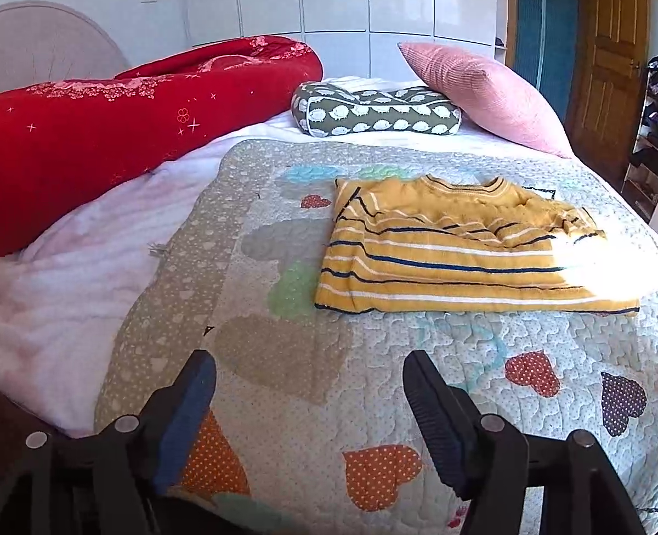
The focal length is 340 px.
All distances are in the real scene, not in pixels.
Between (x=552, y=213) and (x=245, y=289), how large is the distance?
1.469 ft

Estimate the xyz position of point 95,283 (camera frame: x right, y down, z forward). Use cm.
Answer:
(-30.3, 2.1, 36.4)

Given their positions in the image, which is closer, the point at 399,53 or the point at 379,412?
the point at 379,412

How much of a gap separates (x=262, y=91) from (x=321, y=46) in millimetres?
1476

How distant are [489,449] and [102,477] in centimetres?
8.9

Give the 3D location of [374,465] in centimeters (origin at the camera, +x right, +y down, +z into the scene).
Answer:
(3.6, 14.8, 22.2)

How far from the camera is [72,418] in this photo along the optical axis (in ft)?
0.752

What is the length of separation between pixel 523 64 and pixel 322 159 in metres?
3.009

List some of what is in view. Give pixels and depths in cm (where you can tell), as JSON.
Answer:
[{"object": "quilted bed cover", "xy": [312, 390], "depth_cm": 26.7}, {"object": "green patterned pillow", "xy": [372, 116], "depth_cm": 72.4}, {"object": "small yellow sweater", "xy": [454, 248], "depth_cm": 36.2}, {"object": "wooden door", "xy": [608, 50]}, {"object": "pink cushion", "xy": [482, 100], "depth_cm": 60.3}, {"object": "red duvet roll", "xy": [103, 138], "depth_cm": 49.8}]

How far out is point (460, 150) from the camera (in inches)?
27.40

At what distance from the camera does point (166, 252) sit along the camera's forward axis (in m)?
0.410

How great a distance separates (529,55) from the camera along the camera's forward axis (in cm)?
225.2

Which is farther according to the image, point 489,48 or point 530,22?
point 530,22

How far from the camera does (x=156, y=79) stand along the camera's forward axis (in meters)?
0.585

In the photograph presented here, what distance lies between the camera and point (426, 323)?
1.080ft

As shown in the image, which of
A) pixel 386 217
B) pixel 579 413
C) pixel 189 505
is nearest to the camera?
pixel 189 505

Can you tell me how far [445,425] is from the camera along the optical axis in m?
0.078

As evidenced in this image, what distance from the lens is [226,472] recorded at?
0.217m
